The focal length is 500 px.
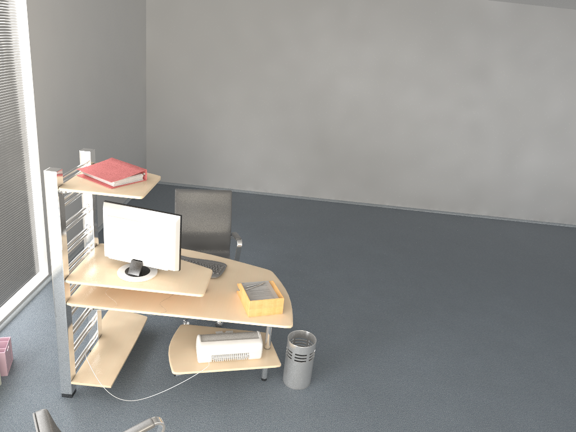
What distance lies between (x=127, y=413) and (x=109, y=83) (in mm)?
3842

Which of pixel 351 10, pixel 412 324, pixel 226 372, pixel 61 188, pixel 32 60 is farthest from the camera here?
pixel 351 10

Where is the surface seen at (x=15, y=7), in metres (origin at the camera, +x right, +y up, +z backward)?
(-2.07, 1.59, -3.80)

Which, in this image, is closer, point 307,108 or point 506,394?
point 506,394

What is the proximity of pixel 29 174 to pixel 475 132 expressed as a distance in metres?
5.74

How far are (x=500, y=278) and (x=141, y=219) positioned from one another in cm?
428

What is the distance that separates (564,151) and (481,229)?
1687mm

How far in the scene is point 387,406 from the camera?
3.54m

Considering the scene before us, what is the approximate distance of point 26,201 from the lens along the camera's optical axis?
14.0ft

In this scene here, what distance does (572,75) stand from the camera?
6.83 metres

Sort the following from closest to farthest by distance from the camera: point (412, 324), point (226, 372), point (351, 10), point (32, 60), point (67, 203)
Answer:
1. point (67, 203)
2. point (226, 372)
3. point (32, 60)
4. point (412, 324)
5. point (351, 10)

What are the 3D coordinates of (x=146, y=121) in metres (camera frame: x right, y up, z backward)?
(-2.05, 1.38, -7.24)

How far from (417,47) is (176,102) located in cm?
344

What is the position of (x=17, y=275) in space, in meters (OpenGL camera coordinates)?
(-2.30, -0.50, -4.23)

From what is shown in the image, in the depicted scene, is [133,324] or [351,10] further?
[351,10]

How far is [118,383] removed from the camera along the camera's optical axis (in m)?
3.48

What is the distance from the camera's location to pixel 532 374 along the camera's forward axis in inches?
160

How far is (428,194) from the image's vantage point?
7.51 m

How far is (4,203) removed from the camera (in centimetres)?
392

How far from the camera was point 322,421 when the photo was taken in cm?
334

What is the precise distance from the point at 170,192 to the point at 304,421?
4628 mm

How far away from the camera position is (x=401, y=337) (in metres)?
4.37

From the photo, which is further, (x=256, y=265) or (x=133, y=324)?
(x=256, y=265)
